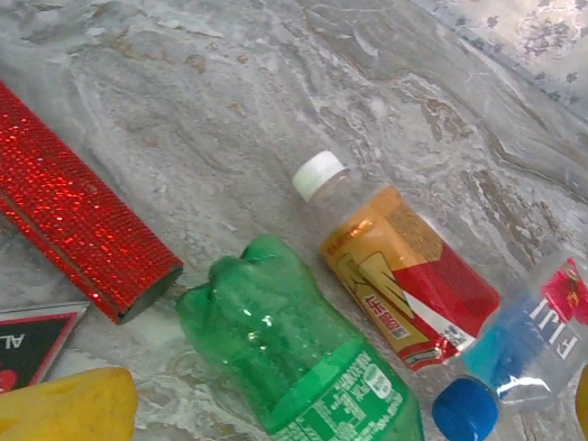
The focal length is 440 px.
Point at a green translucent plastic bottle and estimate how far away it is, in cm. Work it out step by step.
Pixel: (323, 393)
Opposite edges: (267, 430), (369, 345)
Apparent size = sqrt((369 - 267)^2 + (430 - 345)^2) = 133 px
Physical size: about 5.5 cm
Depth = focal length * physical size / apparent size = 440 * 5.5 / 133 = 18.2 cm
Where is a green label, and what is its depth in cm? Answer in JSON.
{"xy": [346, 421], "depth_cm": 17.4}
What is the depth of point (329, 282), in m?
0.265
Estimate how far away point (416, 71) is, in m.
0.401
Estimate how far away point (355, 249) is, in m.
0.231
